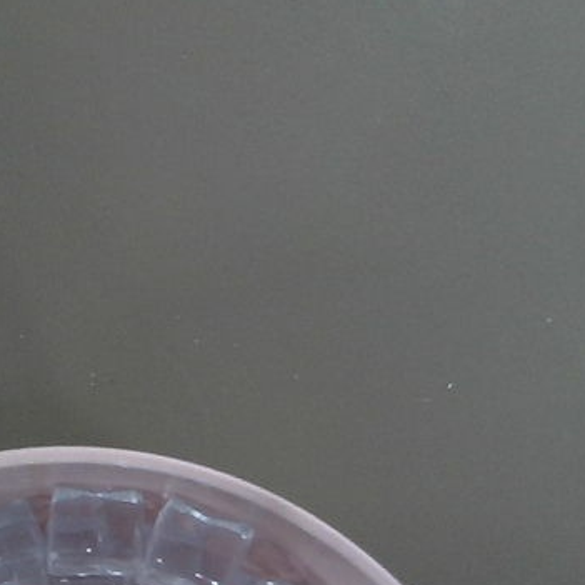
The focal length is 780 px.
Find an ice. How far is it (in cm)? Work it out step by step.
Location: (97, 530)
Edges: (47, 530), (143, 532)
Span in pixels = √((143 − 47)² + (532 − 530)²) = 96 px
Actual span ≈ 2.6 cm
Depth = focal length × actual span / span in pixels = 780 × 2.6 / 96 = 21.1 cm
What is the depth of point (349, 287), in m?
0.269
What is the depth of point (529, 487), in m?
0.264
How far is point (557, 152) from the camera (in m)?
0.274
